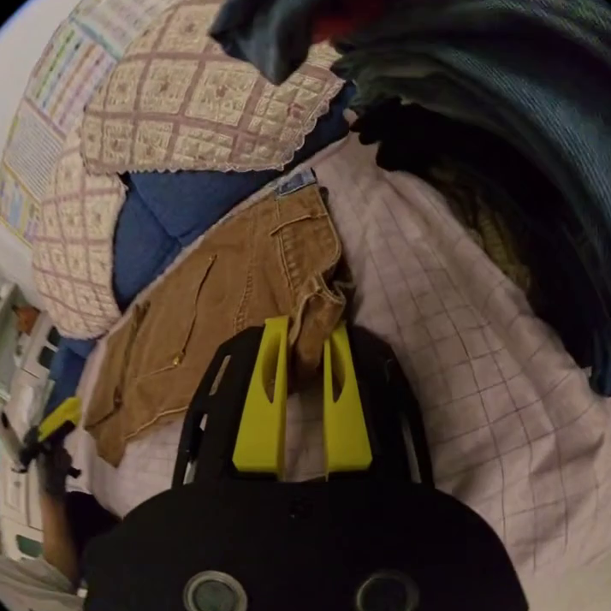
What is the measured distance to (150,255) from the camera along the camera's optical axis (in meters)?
0.70

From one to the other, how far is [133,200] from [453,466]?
0.95 meters

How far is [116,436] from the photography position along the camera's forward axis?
313 millimetres

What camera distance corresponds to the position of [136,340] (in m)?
0.47

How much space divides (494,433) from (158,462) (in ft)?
1.07

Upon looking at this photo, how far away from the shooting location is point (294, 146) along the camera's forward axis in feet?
1.57

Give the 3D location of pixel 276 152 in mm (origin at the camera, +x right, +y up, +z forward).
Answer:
(-67, 344, 487)

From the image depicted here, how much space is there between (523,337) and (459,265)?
7.5cm

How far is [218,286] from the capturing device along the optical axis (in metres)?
0.33

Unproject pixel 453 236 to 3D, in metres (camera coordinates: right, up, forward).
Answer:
(0.117, 0.057, 0.166)

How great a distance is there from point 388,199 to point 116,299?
983 millimetres

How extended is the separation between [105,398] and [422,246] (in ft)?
2.26

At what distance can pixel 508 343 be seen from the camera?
12.1cm

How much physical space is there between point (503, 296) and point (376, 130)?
0.759 feet

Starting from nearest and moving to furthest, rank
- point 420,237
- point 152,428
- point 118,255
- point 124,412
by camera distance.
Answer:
point 420,237
point 152,428
point 124,412
point 118,255

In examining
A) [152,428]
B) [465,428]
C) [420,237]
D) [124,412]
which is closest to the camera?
[465,428]

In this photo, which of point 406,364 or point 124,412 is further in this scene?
point 124,412

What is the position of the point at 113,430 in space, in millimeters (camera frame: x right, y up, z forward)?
(-369, -225, 334)

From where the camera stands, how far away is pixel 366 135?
258 millimetres

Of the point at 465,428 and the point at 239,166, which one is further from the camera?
the point at 239,166

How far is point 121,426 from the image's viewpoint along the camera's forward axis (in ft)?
1.03

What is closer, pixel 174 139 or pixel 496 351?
pixel 496 351

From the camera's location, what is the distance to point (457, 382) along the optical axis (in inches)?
5.20
